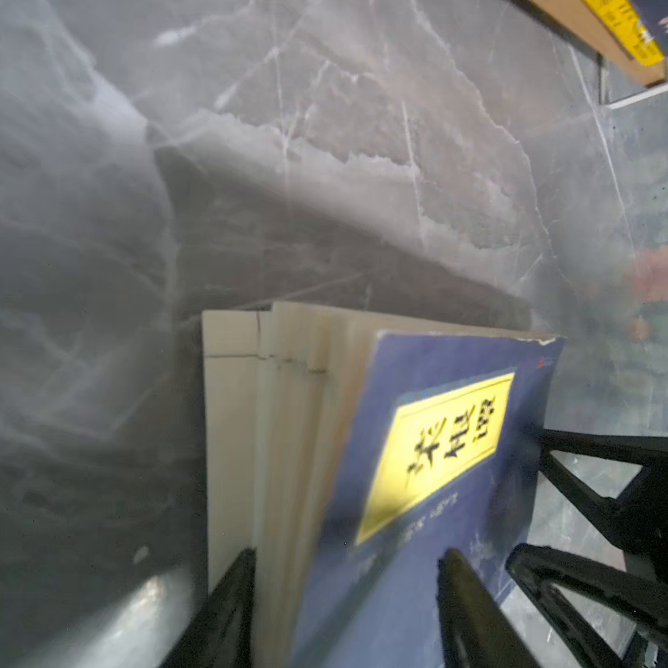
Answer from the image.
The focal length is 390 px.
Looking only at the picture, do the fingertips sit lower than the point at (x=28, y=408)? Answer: Yes.
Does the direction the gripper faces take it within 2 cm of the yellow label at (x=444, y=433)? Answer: No
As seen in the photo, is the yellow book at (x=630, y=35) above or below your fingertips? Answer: The yellow book at (x=630, y=35) appears above the fingertips in the photo.
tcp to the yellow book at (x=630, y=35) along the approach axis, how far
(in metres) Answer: Roughly 0.159 m ahead of the tips.
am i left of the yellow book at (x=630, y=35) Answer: Yes
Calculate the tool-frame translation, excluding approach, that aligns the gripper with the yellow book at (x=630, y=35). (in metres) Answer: You'd move 0.131 m right and 0.128 m up.
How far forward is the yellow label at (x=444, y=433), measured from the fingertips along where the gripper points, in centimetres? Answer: 2.4 cm more.
